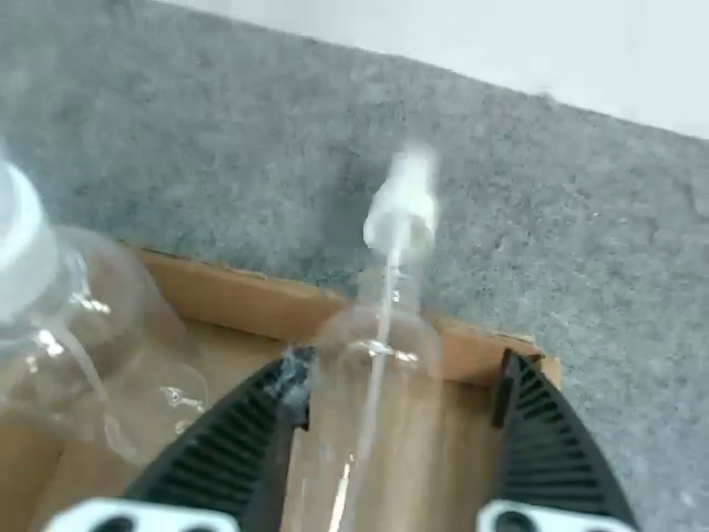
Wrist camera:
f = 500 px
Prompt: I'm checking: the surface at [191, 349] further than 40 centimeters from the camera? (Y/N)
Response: N.

